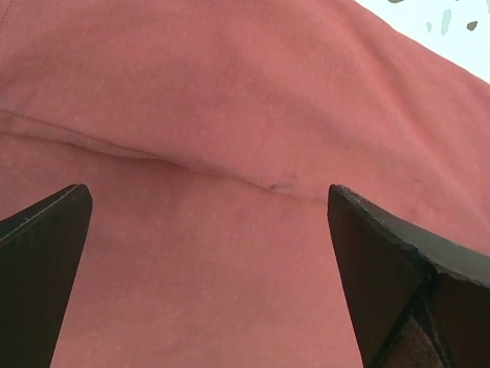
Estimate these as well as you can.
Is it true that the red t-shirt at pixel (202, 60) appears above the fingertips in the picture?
yes
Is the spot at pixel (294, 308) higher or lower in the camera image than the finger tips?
lower
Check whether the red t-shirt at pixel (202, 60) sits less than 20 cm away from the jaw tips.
yes
